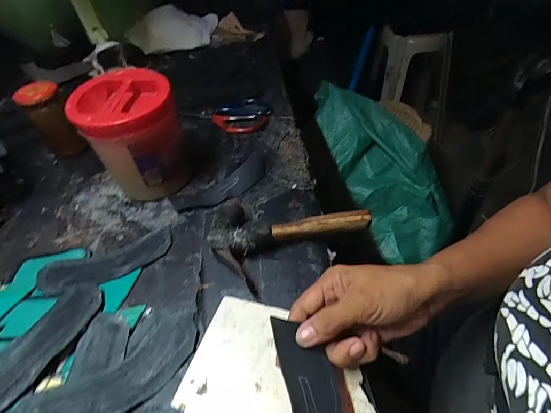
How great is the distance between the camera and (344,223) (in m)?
0.393

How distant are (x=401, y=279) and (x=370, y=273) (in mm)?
24

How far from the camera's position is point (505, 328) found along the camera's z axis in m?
0.218

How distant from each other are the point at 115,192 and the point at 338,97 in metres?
0.712

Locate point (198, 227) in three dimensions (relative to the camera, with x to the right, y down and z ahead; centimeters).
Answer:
(-9.9, 2.7, 44.4)

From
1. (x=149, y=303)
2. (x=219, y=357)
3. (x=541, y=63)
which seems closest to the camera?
(x=219, y=357)

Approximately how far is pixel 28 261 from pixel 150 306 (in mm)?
178

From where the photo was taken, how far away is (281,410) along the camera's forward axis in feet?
0.864

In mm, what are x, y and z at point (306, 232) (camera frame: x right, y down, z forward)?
(37, 30, 387)

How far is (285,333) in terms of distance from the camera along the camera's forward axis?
0.861 ft

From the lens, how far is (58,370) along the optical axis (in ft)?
1.050

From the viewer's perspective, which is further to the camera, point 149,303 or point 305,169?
point 305,169

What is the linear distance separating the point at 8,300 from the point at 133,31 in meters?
0.656

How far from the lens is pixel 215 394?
27.8 centimetres

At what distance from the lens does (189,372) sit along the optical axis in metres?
0.296

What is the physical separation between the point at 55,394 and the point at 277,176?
1.115 feet

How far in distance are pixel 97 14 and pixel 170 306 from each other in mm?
669

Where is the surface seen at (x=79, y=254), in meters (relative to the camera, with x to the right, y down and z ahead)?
(-0.237, 0.059, 0.424)

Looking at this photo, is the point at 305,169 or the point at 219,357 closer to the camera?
the point at 219,357

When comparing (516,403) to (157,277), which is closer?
(516,403)

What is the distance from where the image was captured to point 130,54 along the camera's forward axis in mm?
794

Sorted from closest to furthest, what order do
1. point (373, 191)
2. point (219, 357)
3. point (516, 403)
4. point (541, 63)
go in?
1. point (516, 403)
2. point (219, 357)
3. point (541, 63)
4. point (373, 191)

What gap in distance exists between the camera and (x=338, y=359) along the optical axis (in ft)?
0.841
